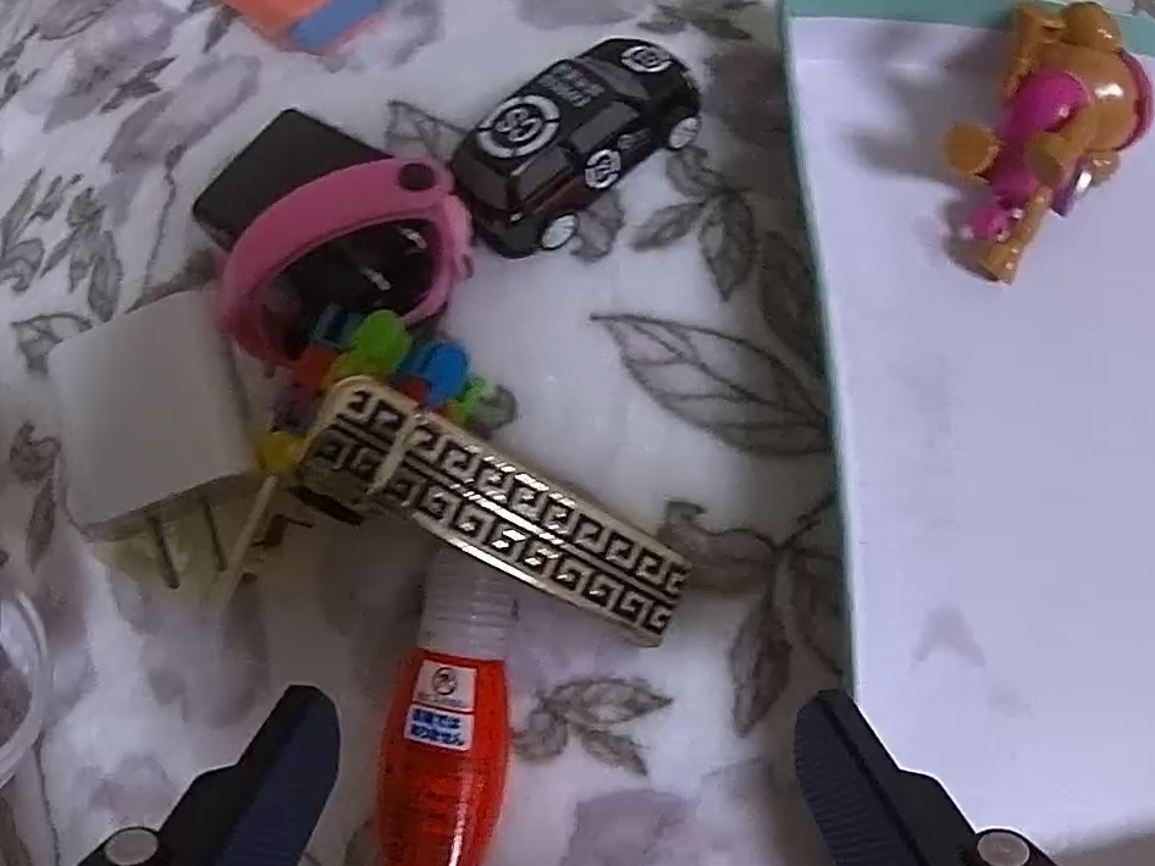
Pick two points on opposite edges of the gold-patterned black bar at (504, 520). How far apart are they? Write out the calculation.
Actual span ≈ 8.1 cm
Opposite edges: (309, 423), (677, 607)
Apparent span = √((677 − 309)² + (607 − 423)²) = 411 px
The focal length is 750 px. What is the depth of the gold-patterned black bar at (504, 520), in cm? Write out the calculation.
Distance = focal length × actual span / apparent span = 750 × 8.1 / 411 = 14.8 cm
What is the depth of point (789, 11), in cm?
15.1
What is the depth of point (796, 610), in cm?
15.7
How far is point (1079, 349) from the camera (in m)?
0.150
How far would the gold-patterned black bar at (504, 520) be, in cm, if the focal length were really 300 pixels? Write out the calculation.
Distance = focal length × actual span / apparent span = 300 × 8.1 / 411 = 5.9 cm
